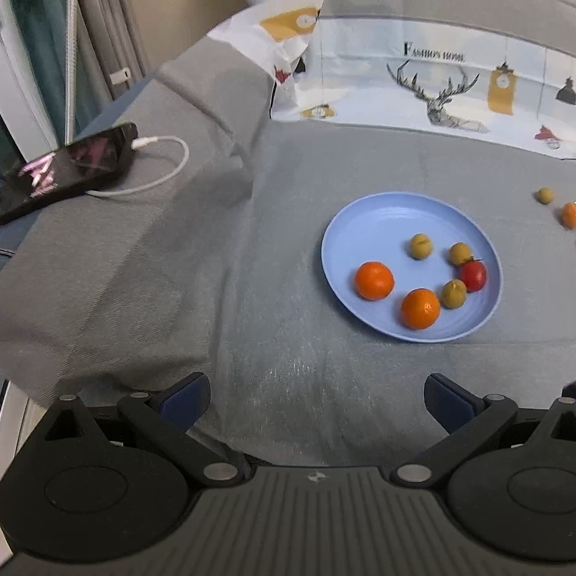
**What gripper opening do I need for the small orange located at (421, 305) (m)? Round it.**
0.04 metres.

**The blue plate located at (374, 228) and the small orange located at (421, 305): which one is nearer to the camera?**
The small orange.

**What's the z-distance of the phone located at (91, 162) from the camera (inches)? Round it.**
8 inches.

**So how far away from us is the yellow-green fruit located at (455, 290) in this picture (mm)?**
307 millimetres.

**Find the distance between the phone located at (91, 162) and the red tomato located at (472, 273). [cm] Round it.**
37 centimetres.

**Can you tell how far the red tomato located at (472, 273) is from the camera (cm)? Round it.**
32 centimetres.

